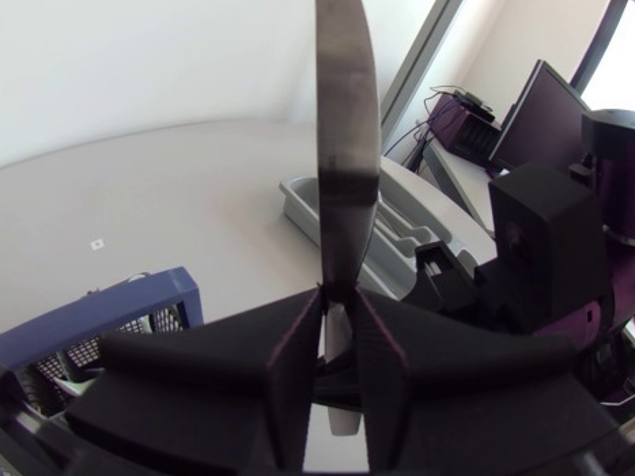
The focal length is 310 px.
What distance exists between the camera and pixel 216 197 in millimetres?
506

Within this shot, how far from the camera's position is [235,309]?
0.377 metres

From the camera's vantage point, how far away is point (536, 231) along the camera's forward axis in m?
0.087

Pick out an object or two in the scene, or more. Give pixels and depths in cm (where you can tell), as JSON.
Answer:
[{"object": "knife", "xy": [347, 142]}, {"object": "basket", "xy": [120, 317], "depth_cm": 11.6}, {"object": "grey organizer", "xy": [377, 227]}]

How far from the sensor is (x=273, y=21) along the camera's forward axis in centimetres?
59.0

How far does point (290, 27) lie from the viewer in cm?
63.6

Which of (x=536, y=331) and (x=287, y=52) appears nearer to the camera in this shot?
(x=536, y=331)

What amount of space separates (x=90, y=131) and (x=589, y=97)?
2.456 metres

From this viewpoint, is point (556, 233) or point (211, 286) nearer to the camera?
point (556, 233)

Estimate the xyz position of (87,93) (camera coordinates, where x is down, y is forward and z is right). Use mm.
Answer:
(-256, 411, -438)

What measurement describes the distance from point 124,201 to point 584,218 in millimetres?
528

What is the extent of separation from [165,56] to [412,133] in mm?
1131

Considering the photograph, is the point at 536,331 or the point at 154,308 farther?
the point at 154,308

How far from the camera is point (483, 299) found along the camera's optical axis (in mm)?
121

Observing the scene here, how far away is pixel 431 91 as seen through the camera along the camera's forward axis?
1334mm

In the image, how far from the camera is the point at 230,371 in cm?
3.9

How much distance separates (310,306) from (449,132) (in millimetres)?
1273

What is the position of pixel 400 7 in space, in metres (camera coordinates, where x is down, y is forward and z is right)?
(-0.782, 0.808, 0.274)
